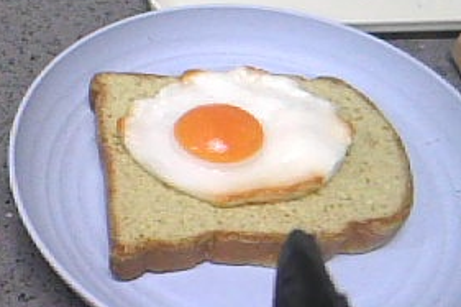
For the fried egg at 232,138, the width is 0.11m.
